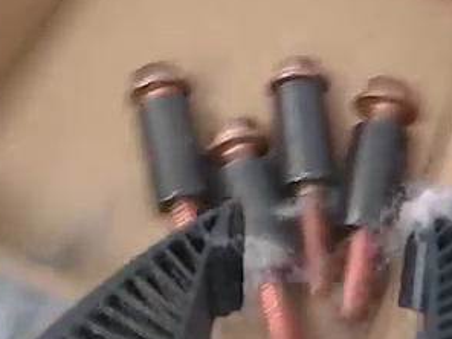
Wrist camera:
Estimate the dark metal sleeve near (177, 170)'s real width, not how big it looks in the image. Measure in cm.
About 1.4 cm.

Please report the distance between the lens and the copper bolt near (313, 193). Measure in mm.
Around 198 mm.

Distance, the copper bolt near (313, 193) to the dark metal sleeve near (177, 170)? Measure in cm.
Somewhere around 4.0 cm.

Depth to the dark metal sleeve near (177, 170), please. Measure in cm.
The dark metal sleeve near (177, 170) sits about 19.7 cm away.

